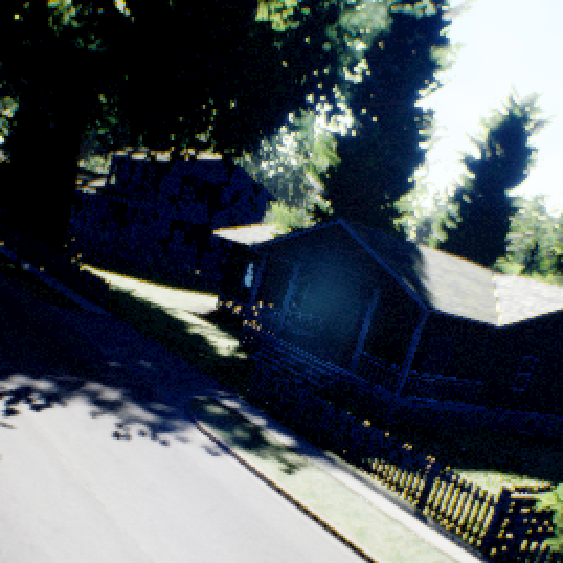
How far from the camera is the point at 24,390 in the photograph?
1605 cm

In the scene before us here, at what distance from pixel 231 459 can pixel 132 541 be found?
17.8 feet

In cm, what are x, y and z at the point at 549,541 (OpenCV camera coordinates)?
(493, 482, 1188)

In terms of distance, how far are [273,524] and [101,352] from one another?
11585 mm

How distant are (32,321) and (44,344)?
3.12 metres

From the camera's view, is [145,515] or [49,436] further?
[49,436]

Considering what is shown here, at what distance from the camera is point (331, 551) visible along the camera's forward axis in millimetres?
11990

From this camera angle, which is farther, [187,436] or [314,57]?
[314,57]

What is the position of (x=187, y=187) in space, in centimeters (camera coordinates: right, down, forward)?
(-757, -701, 5479)

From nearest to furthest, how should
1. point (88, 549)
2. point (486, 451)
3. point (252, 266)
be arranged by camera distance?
1. point (88, 549)
2. point (486, 451)
3. point (252, 266)

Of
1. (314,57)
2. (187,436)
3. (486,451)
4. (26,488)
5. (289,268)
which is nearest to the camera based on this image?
(26,488)

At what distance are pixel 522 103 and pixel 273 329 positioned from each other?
74.9ft

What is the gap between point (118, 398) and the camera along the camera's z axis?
1759 cm

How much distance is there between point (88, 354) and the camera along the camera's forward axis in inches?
842

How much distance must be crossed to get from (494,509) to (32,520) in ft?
31.2

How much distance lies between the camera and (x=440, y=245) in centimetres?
4365

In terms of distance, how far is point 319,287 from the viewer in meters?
35.8

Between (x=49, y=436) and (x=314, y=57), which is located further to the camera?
(x=314, y=57)

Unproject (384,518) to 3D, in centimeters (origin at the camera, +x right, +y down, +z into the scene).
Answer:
(225, 527, 1421)

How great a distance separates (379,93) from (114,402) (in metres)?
24.5

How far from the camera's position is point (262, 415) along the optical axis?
19862mm

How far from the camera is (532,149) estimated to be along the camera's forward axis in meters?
42.8

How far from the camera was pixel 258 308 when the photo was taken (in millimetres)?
32208
